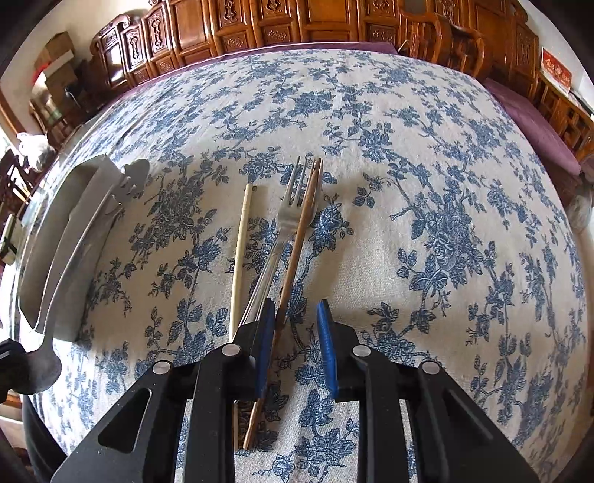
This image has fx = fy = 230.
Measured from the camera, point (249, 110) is 24.2 cm away.
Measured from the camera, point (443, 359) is 10.7 cm away.
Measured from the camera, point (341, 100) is 22.9 cm away.
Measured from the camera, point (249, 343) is 8.4 cm away.
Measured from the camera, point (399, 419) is 4.6 cm away.
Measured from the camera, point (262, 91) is 26.4 cm away.
